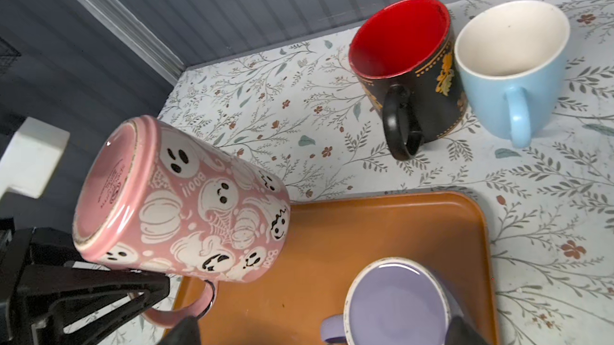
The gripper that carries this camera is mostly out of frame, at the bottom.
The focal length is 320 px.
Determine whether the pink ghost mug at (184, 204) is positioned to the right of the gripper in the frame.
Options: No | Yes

No

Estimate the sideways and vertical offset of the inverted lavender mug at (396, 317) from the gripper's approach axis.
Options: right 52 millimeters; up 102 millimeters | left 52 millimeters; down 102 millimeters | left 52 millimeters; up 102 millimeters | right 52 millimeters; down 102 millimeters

right 52 millimeters; down 102 millimeters

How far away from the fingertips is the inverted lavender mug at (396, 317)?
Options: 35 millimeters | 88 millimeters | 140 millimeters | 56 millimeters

140 millimeters

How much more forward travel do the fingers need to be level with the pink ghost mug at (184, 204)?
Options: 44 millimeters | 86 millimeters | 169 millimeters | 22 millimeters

86 millimeters

